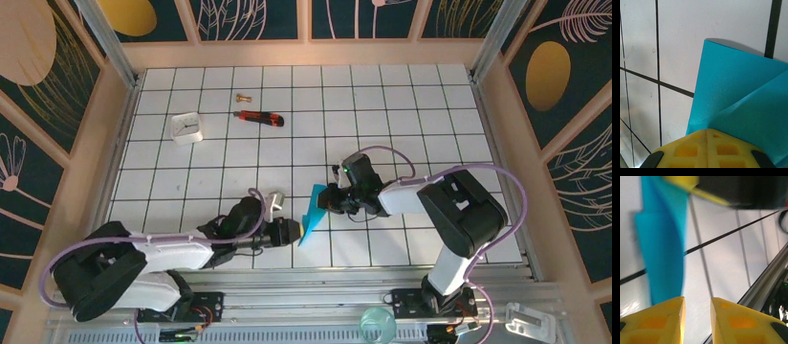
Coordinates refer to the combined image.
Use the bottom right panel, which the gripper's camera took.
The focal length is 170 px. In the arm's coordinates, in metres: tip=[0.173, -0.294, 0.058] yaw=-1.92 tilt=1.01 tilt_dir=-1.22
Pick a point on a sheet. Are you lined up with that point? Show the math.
Sheet: pixel (664, 252)
Going straight down, the gripper lands at: (645, 294)
Error right in the picture ≈ 0.016 m
Error up in the picture ≈ 0.034 m
Picture right, in the arm's axes = (cos(yaw), sin(yaw)) = (cos(-1.92), sin(-1.92)) = (-0.342, -0.940)
Picture up, in the arm's axes = (-sin(yaw), cos(yaw)) = (0.940, -0.342)
Move = error right × picture right + error up × picture up = 0.016 × (-0.342, -0.940) + 0.034 × (0.940, -0.342) = (0.026, -0.027) m
New position = tip + move = (0.173, -0.294) + (0.026, -0.027) = (0.199, -0.321) m
Length of the move = √(0.026² + (-0.027)²) = 0.037 m
Lined up (within 0.02 m)? 0.037 ≥ 0.02, so no
